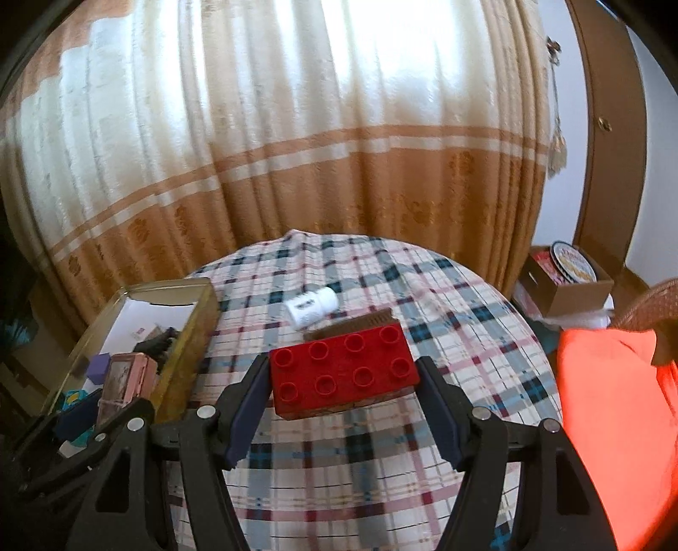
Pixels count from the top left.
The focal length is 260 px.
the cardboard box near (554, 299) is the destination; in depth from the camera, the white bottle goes farther
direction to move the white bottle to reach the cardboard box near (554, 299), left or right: right
